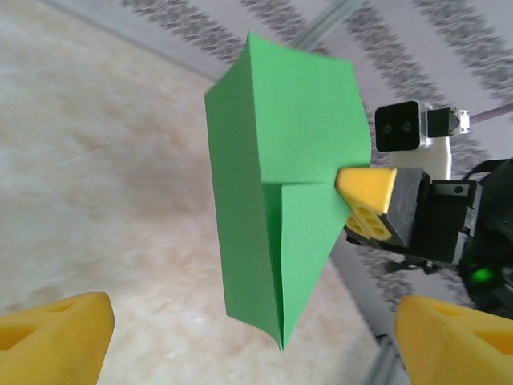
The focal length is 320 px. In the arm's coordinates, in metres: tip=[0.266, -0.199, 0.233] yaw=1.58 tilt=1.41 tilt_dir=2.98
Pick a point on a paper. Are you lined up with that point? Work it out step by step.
Paper: at (281, 208)
Where the gripper would land if lowered straight down: below the picture
Error right in the picture ≈ 0.037 m
Error up in the picture ≈ 0.087 m
Picture right, in the arm's axes = (cos(yaw), sin(yaw)) = (cos(1.58), sin(1.58)) = (-0.009, 1.000)
Picture up, in the arm's axes = (-sin(yaw), cos(yaw)) = (-1.000, -0.009)
Move = error right · picture right + error up · picture up = 0.037 · (-0.009, 1.000) + 0.087 · (-1.000, -0.009) = (-0.087, 0.036) m
Goal = tip + move = (0.266, -0.199) + (-0.087, 0.036) = (0.179, -0.163) m
Distance to move = √((-0.087)² + 0.036²) = 0.094 m
Lined up (within 0.02 m)? 0.094 ≥ 0.02, so no
